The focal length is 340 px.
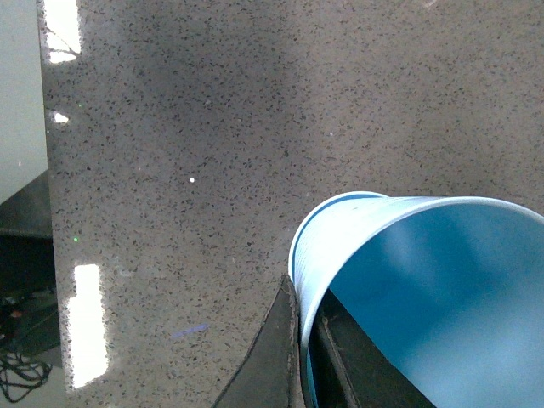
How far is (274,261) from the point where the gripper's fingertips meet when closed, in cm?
14.7

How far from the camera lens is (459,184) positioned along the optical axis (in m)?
0.269

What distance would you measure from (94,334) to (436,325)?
213mm

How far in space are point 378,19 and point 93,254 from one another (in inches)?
11.49

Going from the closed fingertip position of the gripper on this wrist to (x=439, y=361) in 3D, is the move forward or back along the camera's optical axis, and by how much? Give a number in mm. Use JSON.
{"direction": "forward", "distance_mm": 32}

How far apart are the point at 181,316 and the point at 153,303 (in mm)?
21

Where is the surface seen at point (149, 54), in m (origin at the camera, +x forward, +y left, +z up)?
(0.258, 0.094, 0.118)

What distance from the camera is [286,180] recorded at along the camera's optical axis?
255 mm

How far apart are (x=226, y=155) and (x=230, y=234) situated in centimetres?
5.9

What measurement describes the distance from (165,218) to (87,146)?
78 millimetres

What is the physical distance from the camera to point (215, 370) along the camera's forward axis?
234mm

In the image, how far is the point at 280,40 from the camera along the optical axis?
271mm

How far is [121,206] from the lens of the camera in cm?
24.1

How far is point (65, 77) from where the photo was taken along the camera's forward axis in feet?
0.819

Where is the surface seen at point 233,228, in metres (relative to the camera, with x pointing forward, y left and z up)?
(0.247, 0.028, -0.015)

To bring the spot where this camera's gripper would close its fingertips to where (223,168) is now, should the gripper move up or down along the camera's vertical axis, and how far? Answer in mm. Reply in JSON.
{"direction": "up", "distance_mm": 52}

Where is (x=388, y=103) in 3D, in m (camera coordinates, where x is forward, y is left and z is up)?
(0.273, -0.094, 0.085)

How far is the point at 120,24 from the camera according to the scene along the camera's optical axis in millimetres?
259

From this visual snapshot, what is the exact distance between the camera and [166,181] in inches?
9.72

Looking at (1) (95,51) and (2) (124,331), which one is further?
(1) (95,51)

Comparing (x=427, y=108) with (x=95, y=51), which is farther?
(x=427, y=108)

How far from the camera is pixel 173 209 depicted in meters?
0.245

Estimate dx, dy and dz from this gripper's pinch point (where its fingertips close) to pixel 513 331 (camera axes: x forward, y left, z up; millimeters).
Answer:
(18, -77, -21)

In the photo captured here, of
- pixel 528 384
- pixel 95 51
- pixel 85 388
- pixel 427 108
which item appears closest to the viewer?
pixel 528 384

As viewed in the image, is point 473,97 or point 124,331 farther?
point 473,97

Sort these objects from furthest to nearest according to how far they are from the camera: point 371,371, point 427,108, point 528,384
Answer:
point 427,108, point 528,384, point 371,371

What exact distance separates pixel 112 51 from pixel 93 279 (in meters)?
0.170
